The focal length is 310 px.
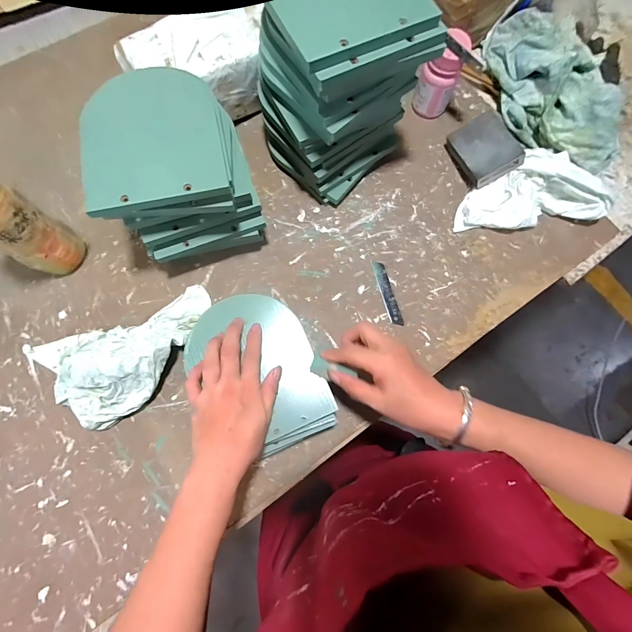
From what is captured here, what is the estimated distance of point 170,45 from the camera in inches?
16.97

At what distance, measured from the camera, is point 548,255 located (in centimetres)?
48.5

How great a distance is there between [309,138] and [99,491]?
1.698 feet

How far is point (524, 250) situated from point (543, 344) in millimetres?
1152

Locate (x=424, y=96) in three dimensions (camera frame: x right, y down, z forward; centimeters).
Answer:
(17.8, -36.0, 51.6)

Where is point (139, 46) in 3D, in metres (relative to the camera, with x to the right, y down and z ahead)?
(-0.243, -0.371, 0.432)

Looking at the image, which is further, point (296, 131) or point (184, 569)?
point (296, 131)

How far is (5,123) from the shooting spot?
20.77 inches

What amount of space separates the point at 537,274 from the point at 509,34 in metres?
0.452

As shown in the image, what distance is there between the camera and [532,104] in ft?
1.718

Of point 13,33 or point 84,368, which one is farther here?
point 13,33

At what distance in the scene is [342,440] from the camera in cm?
41.4

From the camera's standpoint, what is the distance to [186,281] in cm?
46.4

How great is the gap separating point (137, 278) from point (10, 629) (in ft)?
1.435

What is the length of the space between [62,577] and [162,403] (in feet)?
0.722

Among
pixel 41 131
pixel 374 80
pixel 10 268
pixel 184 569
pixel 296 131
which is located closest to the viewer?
pixel 184 569

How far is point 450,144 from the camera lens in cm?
51.9

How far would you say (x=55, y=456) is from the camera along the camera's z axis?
15.93 inches

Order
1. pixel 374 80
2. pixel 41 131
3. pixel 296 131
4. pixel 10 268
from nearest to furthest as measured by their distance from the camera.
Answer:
pixel 374 80 < pixel 296 131 < pixel 10 268 < pixel 41 131

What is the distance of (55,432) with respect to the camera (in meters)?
0.412

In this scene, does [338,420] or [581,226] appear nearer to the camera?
[338,420]

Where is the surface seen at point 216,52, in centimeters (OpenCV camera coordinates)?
(-13.8, -36.6, 43.7)

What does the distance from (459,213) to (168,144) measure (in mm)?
414
